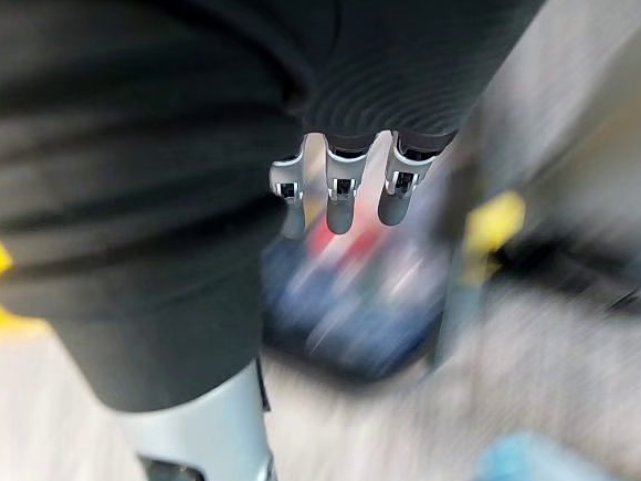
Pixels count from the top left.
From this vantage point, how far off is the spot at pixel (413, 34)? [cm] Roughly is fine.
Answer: About 5 cm.
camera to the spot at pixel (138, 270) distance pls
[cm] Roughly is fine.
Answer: About 5 cm.
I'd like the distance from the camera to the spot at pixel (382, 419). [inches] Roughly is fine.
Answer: About 21 in.
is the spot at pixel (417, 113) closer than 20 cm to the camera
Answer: Yes.
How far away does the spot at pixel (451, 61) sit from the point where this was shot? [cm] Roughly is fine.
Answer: About 6 cm.
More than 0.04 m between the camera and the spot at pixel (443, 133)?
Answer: Yes.
